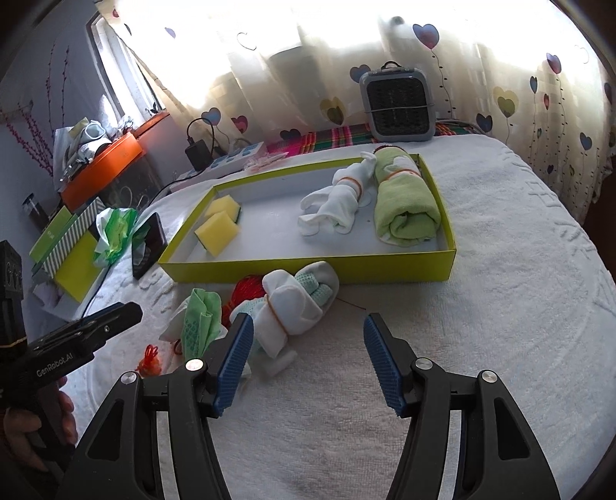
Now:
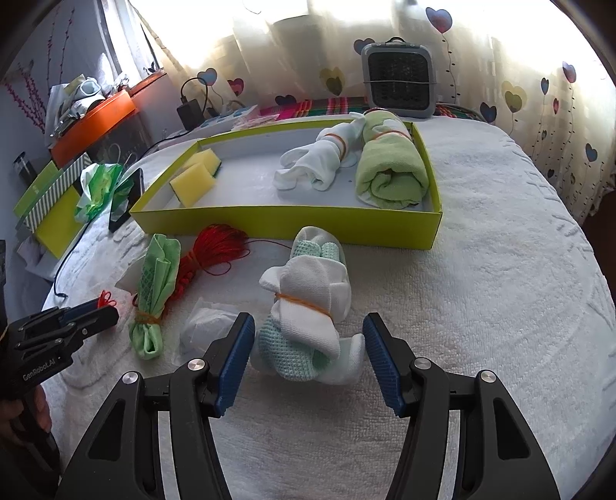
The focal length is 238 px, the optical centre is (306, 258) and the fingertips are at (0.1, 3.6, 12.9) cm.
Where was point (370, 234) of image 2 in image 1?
[394, 274]
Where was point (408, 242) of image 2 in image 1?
[428, 276]
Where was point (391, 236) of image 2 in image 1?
[413, 274]
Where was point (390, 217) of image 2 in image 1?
[412, 258]
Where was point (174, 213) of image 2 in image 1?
[208, 265]
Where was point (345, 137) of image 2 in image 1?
[360, 179]
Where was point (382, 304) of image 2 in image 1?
[410, 335]
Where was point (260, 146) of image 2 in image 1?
[276, 189]
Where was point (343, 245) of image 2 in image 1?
[371, 285]
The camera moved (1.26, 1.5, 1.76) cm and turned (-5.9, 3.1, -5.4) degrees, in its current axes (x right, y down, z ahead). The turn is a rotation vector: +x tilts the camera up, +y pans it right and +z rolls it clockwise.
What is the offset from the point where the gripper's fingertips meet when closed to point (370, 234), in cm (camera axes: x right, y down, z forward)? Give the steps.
Match in image 1: (394, 274)
Lens distortion: too large to triangulate
Depth ~ 14.4 cm
Right of the camera = (x - centre x) * depth / focal length = (370 - 306) * 14.4 / 238 = 3.9 cm
Down from the camera = (y - centre y) * depth / focal length = (234 - 258) * 14.4 / 238 = -1.5 cm
Offset = (right, down, depth) - fingertips = (3.9, -1.5, 14.4) - (0.1, 3.6, 12.9) = (3.8, -5.1, 1.5) cm
Between the fingers? no
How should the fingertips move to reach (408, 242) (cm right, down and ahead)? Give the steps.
Match in image 1: (428, 276)
Lens distortion: too large to triangulate
Depth ~ 14.1 cm
Right of the camera ~ 6.5 cm
Down from the camera ~ -1.0 cm
Offset = (right, down, depth) - fingertips = (6.5, -1.0, 14.1) - (0.1, 3.6, 12.9) = (6.4, -4.6, 1.2) cm
Between the fingers? no
